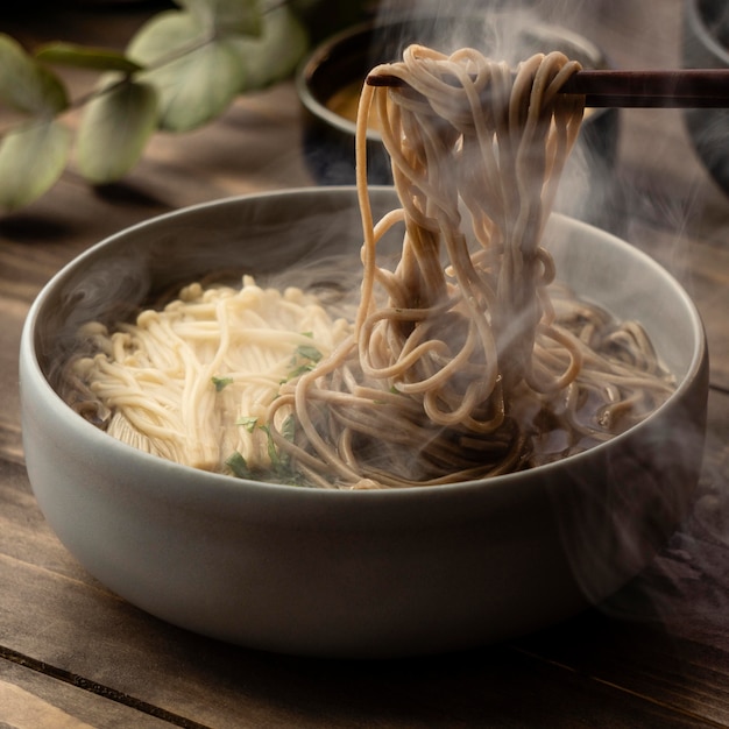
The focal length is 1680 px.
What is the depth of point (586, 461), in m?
0.41
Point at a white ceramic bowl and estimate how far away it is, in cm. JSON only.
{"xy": [355, 532], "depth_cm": 40.1}
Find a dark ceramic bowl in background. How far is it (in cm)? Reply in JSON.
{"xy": [447, 39], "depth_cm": 66.5}
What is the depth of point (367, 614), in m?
0.41
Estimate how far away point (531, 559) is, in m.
0.41
